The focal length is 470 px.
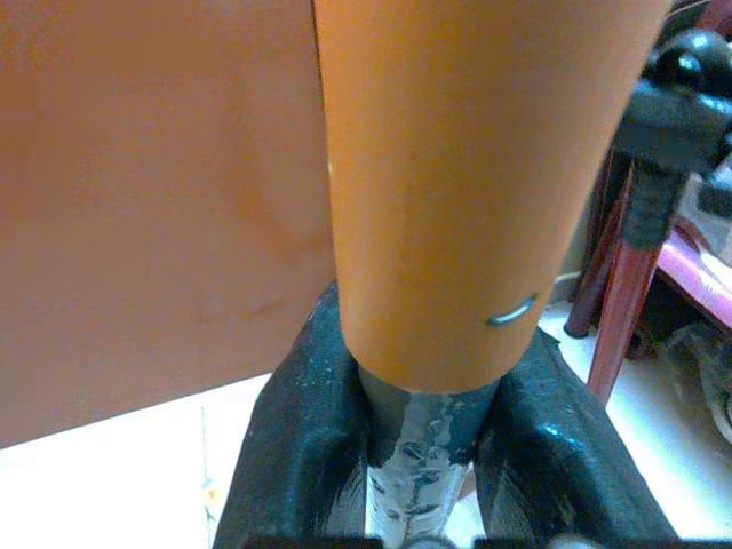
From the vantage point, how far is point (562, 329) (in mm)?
1035

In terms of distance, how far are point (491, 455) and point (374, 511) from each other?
0.118ft

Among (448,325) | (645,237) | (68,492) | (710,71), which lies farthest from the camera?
(68,492)

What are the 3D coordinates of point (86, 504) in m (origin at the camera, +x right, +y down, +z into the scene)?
(-0.492, 0.397, 0.793)

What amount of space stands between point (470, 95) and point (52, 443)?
3.574 feet

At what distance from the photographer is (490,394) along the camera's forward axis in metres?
0.066

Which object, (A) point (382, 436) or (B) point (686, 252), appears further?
(B) point (686, 252)

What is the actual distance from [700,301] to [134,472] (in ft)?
3.243

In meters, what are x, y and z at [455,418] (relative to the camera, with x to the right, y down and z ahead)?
(0.012, 0.020, 0.066)

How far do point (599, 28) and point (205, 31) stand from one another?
0.608 meters

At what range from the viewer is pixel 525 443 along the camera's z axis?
6.1cm

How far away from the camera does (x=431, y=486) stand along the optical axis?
0.080 m

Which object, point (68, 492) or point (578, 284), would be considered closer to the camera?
point (68, 492)

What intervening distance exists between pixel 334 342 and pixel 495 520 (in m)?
0.037

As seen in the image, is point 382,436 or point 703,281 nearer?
point 382,436

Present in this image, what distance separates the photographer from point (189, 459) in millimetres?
845

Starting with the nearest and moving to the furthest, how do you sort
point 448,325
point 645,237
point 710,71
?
point 448,325 < point 710,71 < point 645,237

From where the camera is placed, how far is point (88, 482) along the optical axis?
819 mm

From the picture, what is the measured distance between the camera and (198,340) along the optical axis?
868 mm

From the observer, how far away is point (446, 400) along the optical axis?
6.2cm

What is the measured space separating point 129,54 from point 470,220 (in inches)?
24.15

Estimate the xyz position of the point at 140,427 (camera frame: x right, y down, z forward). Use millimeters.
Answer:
(-447, 295, 889)

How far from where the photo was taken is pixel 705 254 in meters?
0.719
